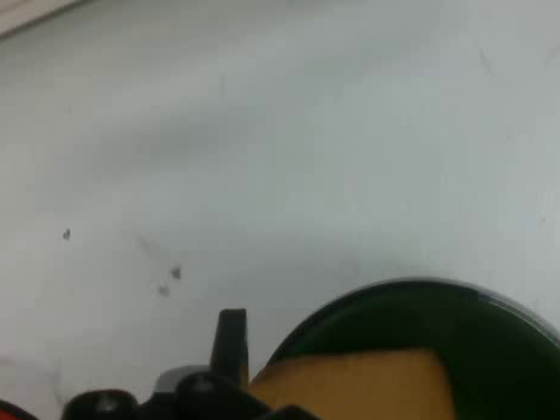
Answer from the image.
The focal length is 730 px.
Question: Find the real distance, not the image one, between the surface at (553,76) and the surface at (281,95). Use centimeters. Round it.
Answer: 15 cm.

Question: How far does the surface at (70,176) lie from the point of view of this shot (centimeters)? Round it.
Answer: 41 cm.

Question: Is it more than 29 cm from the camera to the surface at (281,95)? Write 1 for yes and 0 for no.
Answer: 1

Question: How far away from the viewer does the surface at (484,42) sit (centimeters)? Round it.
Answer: 41 cm.

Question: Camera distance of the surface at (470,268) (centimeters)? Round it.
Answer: 37 cm.

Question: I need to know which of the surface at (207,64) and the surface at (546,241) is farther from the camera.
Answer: The surface at (207,64).

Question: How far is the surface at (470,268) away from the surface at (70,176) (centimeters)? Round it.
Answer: 23 cm.

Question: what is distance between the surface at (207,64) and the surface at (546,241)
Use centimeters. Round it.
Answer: 21 cm.

